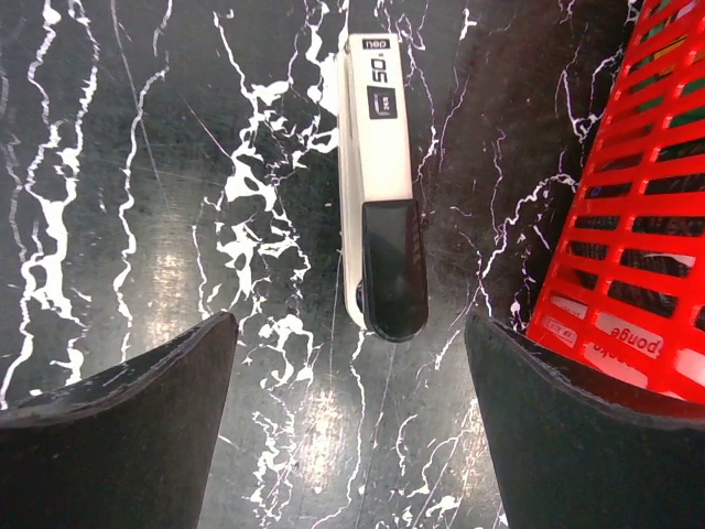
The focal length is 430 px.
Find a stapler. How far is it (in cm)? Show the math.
Pixel: (382, 248)
Edge pixels: (373, 34), (387, 339)
Apparent size = sqrt((387 - 373)**2 + (339 - 34)**2) = 305 px
Physical size ~ 14.1 cm
Depth = focal length * physical size / apparent size = 430 * 14.1 / 305 = 19.9 cm
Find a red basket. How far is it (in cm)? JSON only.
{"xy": [622, 292], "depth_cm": 18.2}
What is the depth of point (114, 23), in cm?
21.7
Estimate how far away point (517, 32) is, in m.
0.239
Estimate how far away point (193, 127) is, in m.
0.227
